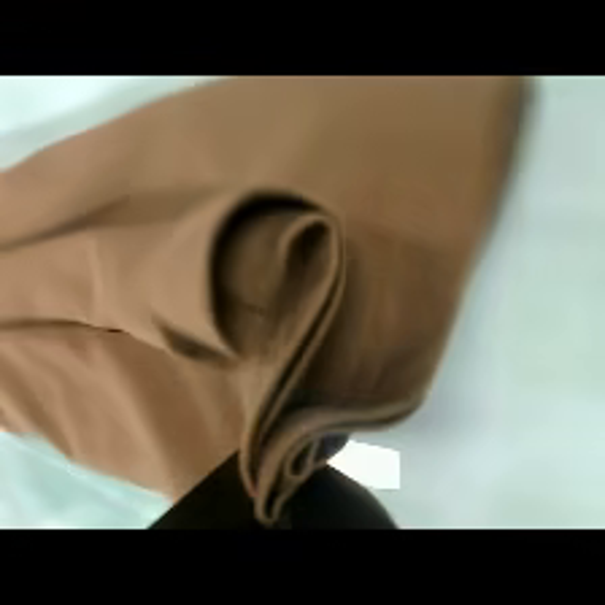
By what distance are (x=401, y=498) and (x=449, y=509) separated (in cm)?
1.9

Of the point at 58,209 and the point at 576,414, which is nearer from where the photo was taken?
the point at 576,414

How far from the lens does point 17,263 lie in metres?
0.284

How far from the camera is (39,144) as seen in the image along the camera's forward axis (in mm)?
268

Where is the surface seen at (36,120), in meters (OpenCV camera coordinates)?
(-0.096, -0.092, 0.264)

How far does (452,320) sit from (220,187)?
0.090 meters

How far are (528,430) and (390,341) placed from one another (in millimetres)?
48

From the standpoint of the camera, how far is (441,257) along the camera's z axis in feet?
0.602

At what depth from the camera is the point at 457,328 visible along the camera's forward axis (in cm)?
19.0

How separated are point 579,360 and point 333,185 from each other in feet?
0.282

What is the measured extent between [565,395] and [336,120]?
4.04 inches

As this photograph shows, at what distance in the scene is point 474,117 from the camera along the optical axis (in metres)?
0.162

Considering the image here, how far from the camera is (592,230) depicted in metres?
0.149

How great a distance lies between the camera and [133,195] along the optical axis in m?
0.240

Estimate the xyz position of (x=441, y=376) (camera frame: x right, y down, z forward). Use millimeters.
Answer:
(58, 13, 202)

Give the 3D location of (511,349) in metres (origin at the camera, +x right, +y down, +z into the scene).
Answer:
(0.071, 0.004, 0.177)

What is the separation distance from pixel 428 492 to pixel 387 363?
5.7cm

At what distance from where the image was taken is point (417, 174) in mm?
178

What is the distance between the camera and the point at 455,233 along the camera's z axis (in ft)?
0.584

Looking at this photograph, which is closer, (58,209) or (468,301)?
(468,301)

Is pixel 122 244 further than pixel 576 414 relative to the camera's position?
Yes
